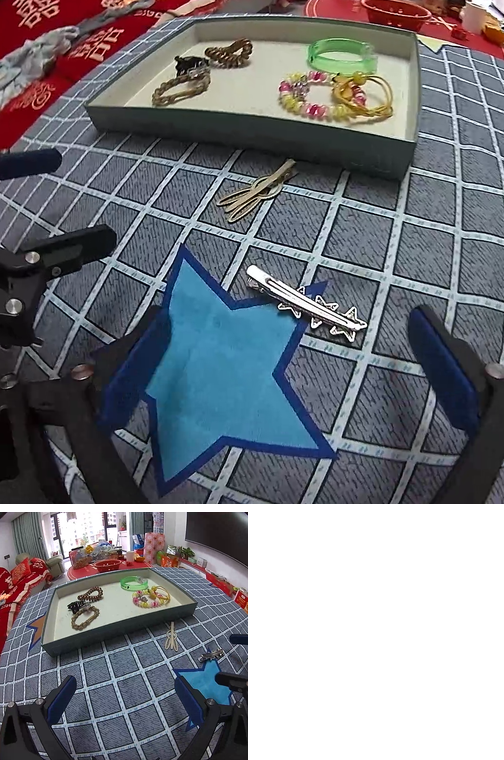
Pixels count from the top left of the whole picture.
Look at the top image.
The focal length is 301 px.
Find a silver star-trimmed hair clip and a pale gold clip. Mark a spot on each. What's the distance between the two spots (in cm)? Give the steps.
Silver star-trimmed hair clip: pixel (308, 306), depth ≈ 14.0 cm
Pale gold clip: pixel (258, 191), depth ≈ 18.4 cm
Offset across the image ≈ 6.6 cm
Depth offset = 18.4 − 14.0 = 4.4 cm
Distance = √(offset across the image² + depth offset²) = √(6.6² + 4.4²) = 7.9 cm
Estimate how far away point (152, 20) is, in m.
0.877
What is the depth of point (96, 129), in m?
0.247
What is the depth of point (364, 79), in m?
0.225
